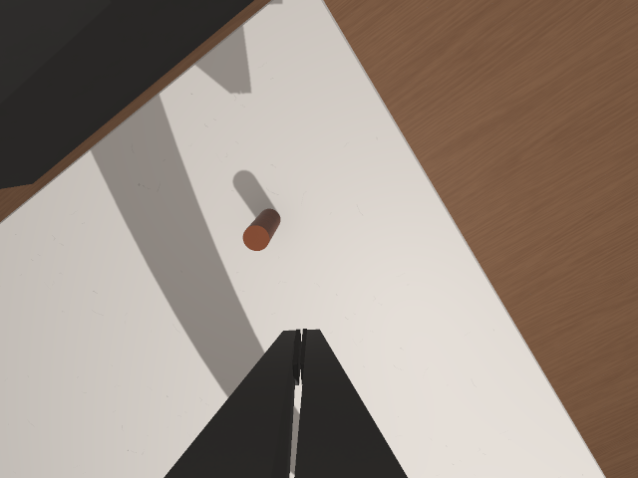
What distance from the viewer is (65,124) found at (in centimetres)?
106.3

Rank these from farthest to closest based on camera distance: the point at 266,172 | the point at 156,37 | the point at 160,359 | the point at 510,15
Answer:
the point at 510,15
the point at 156,37
the point at 160,359
the point at 266,172

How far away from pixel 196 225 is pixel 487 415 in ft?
1.29

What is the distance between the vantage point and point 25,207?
0.35m

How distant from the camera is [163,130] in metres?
0.33

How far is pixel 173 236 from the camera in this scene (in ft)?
1.18

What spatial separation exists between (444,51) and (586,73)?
0.47 m

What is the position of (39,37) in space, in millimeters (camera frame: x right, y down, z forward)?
(-551, -398, 692)

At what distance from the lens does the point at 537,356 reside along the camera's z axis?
4.725ft

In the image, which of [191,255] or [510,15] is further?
[510,15]

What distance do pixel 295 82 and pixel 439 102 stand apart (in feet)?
3.33

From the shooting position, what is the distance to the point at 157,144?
0.33m

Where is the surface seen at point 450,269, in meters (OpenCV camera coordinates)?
(0.134, 0.031, 0.359)

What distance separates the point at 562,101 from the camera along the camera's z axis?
3.824 feet

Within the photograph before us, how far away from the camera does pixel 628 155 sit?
120.8 cm

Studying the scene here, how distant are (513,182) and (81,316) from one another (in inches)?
51.77

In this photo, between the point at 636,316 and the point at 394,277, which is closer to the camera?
the point at 394,277

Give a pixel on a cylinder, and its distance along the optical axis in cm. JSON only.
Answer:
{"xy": [261, 230], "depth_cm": 28.3}
